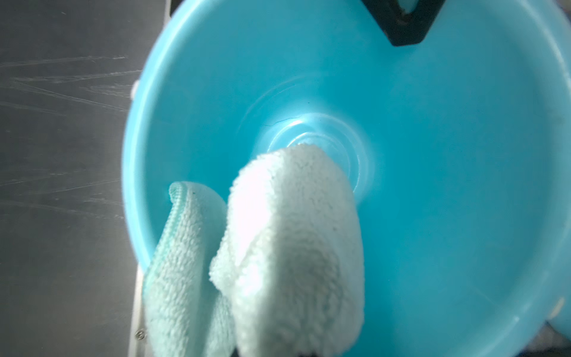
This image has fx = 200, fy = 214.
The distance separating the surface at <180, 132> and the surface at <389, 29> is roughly 4.7in.
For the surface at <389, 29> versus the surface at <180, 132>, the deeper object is the surface at <180, 132>.
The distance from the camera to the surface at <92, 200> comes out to 9.9in.
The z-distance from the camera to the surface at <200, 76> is 4.6in.
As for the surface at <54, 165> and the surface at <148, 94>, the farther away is the surface at <54, 165>.
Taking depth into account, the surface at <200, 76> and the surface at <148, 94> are 1.2in apart.
